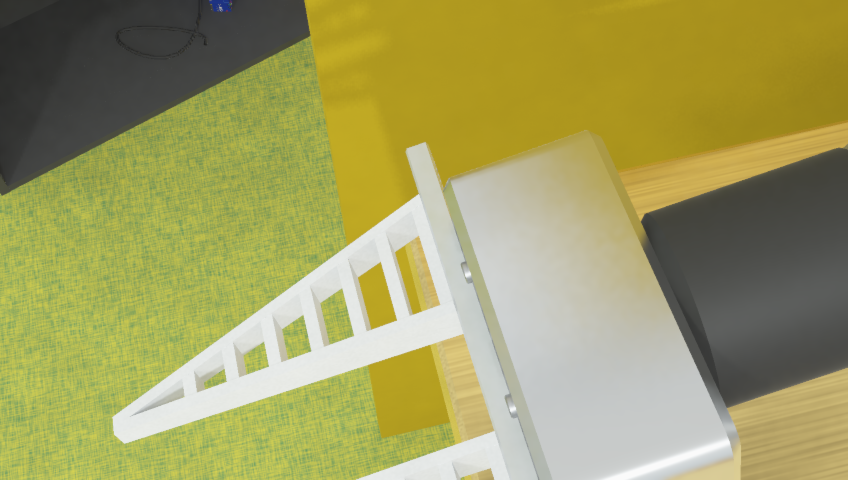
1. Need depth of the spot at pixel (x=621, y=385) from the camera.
21.8 cm.
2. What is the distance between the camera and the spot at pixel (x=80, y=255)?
138.4 cm.
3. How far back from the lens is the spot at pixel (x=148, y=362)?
132.2 cm.
